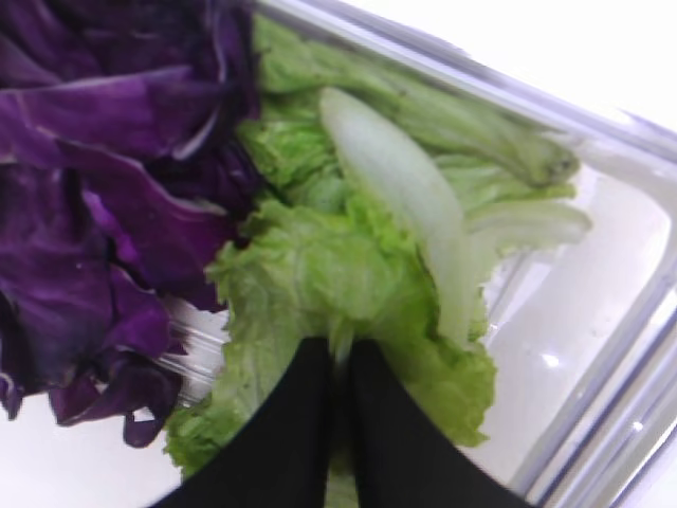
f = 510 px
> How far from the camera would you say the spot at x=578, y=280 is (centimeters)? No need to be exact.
The camera is 14 centimeters from the spot at x=578, y=280.
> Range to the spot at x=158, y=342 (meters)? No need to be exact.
It's about 0.14 meters away.
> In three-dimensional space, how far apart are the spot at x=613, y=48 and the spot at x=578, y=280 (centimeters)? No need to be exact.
Best guess: 6 centimeters.
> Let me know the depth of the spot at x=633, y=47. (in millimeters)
Estimated at 119 millimeters.
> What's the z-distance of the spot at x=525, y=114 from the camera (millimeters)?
Close to 100 millimeters.
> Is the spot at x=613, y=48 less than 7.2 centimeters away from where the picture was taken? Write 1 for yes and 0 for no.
0
